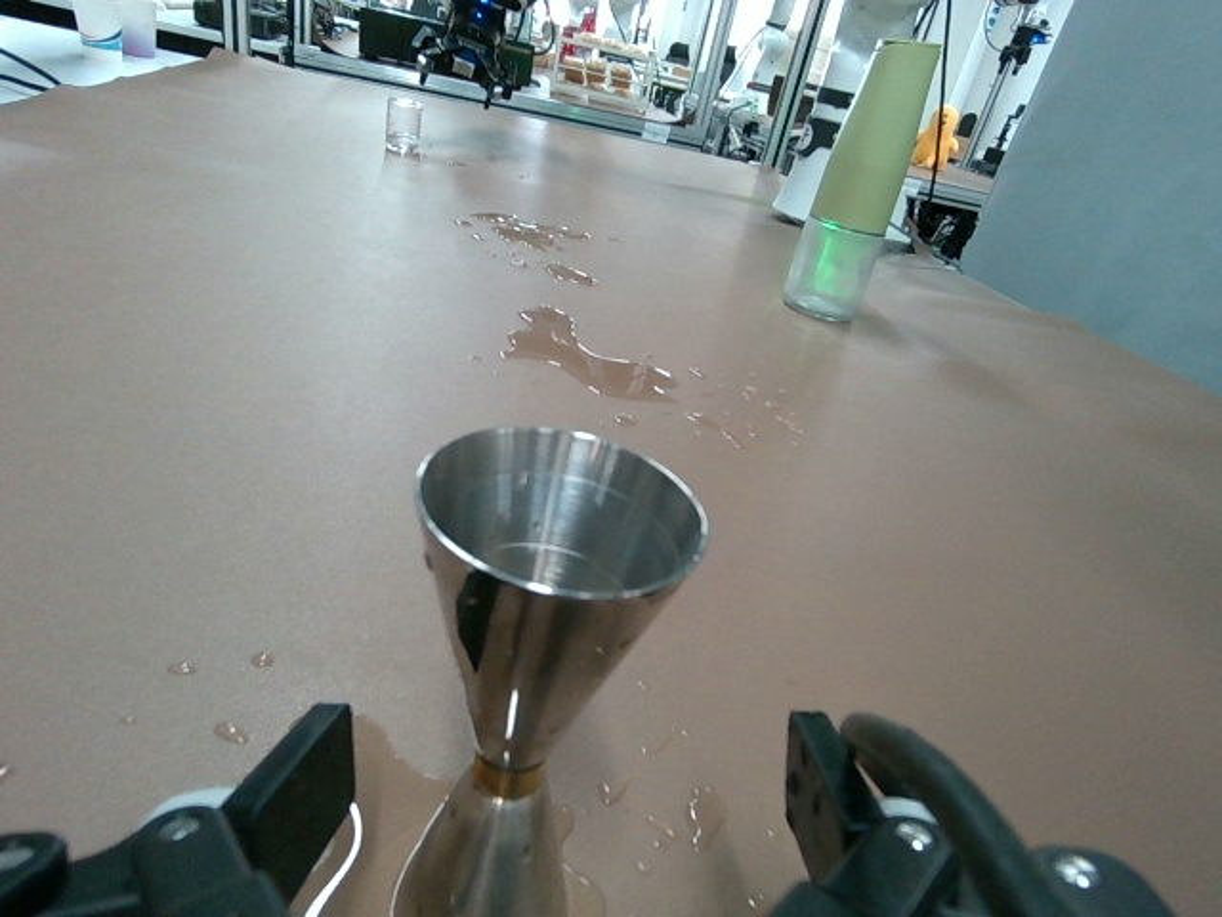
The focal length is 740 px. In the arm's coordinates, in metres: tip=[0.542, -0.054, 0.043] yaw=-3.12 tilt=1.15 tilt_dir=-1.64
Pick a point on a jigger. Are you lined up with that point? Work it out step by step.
Jigger: at (562, 535)
Going straight down, the gripper lands at: (570, 746)
Gap right in the image ≈ -0.010 m
Gap up in the image ≈ 0.007 m
Image right, in the arm's axes = (cos(yaw), sin(yaw)) = (cos(-3.12), sin(-3.12)) = (-1.000, -0.022)
Image up, in the arm's axes = (-sin(yaw), cos(yaw)) = (0.022, -1.000)
Move = gap right × image right + gap up × image up = -0.010 × (-1.000, -0.022) + 0.007 × (0.022, -1.000) = (0.010, -0.007) m
New position = tip + move = (0.542, -0.054) + (0.010, -0.007) = (0.552, -0.061) m
Length of the move = √(0.010² + (-0.007)²) = 0.012 m
Lined up (within 0.02 m)? 0.012 < 0.02, so yes
